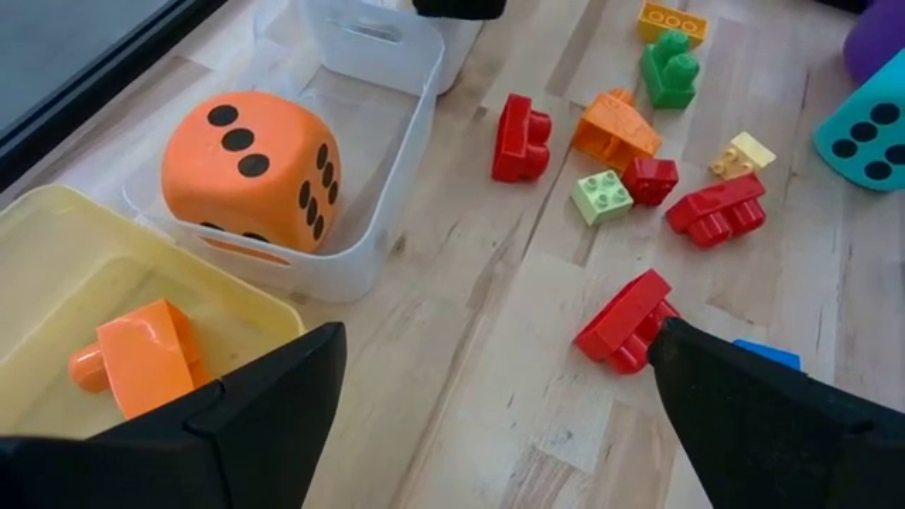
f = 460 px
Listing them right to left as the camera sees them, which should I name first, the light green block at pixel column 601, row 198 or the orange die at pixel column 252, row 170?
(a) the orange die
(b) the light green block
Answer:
b
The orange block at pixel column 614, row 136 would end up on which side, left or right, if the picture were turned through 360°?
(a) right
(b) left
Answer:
a
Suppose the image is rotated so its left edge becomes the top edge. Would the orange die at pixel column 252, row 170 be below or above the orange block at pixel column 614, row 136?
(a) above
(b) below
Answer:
a
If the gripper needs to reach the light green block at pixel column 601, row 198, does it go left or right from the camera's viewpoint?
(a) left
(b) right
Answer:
b
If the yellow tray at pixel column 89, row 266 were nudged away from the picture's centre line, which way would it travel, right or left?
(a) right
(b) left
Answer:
b
